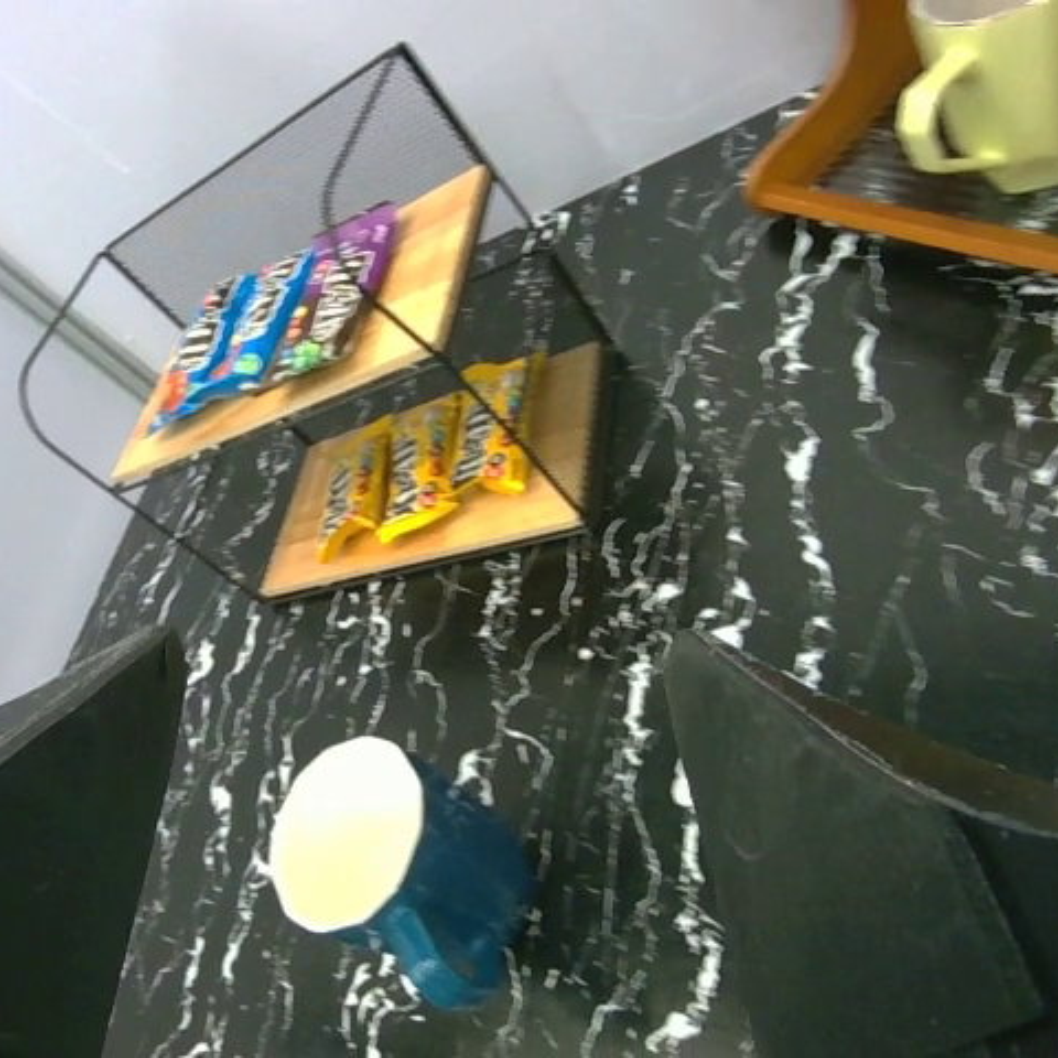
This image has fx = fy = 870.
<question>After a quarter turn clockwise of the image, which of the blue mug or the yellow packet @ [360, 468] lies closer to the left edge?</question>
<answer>the blue mug</answer>
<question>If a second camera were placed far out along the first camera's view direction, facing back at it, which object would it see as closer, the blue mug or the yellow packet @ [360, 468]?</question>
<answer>the yellow packet</answer>
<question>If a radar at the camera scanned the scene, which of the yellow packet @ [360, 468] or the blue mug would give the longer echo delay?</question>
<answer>the yellow packet</answer>
